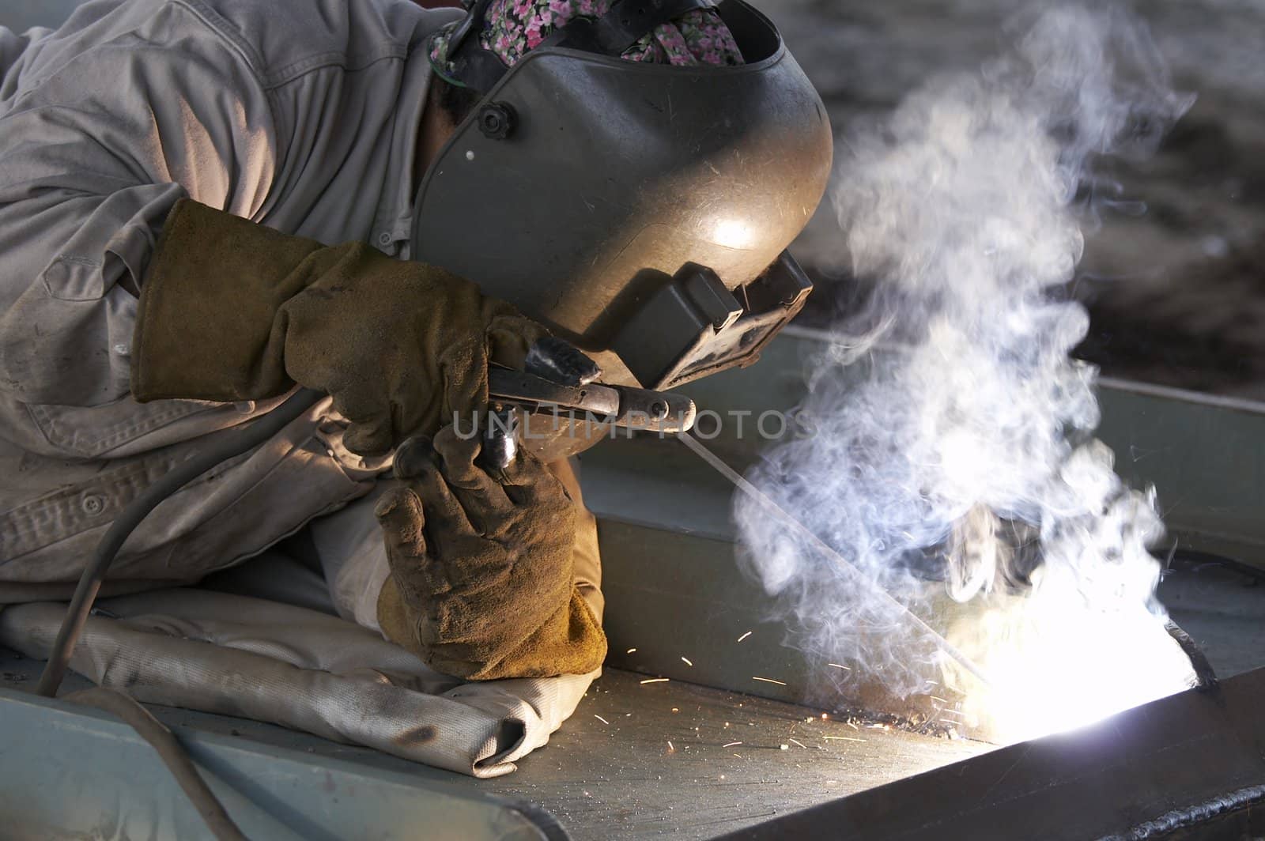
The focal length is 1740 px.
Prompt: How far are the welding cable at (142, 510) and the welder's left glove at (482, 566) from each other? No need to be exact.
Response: 23 cm.

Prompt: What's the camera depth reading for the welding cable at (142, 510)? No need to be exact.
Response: 112 cm.

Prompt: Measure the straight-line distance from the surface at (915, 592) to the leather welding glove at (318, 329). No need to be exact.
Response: 59 cm.

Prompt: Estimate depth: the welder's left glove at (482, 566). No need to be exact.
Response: 118 cm.

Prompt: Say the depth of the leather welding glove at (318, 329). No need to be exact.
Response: 108 cm.

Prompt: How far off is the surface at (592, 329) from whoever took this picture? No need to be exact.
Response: 121 cm.

